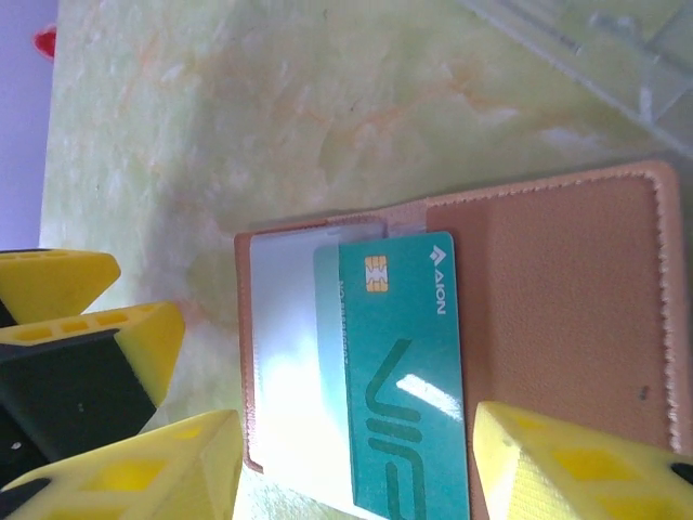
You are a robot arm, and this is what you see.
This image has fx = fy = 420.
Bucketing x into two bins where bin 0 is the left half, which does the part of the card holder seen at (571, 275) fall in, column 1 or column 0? column 1
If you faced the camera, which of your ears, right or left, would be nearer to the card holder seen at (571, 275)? left
